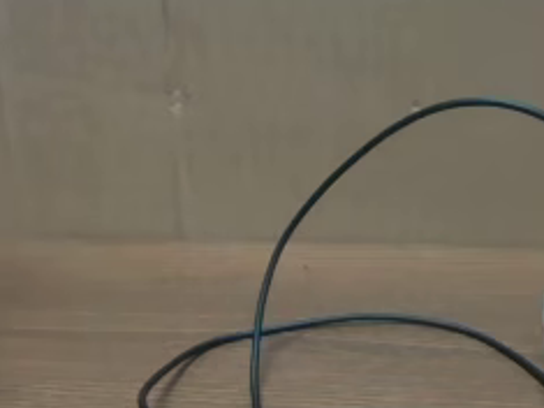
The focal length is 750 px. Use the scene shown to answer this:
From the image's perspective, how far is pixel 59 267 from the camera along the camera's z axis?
607mm

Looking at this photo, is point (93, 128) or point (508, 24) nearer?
point (508, 24)

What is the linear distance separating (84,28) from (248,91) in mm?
137

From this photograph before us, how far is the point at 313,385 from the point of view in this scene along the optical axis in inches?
17.20

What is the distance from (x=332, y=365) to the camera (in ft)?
1.493

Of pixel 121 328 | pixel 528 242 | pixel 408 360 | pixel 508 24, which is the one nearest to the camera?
pixel 408 360

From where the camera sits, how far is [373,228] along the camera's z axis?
62.5 centimetres

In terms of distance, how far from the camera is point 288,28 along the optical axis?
0.584 m

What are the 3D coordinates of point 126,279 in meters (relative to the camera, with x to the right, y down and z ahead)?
(-0.112, 0.059, 0.583)

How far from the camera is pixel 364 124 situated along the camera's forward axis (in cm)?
59.8

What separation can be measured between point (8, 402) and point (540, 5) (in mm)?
449

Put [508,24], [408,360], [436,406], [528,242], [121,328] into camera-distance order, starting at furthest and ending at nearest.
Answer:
[528,242]
[508,24]
[121,328]
[408,360]
[436,406]

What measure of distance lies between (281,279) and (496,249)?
180 mm

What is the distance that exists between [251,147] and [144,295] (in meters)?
0.151

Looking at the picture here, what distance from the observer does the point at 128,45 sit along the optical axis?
608 millimetres

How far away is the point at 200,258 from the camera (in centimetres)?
61.5

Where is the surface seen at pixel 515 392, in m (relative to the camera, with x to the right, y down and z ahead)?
(0.140, 0.108, 0.419)

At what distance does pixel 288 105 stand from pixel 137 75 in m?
0.122

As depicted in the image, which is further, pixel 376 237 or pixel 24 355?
pixel 376 237

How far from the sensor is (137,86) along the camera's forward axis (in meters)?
0.617

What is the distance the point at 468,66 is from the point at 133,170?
28.3 centimetres

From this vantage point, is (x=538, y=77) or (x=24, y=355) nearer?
(x=24, y=355)

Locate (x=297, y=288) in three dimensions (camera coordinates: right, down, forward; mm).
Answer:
(20, 63, 557)
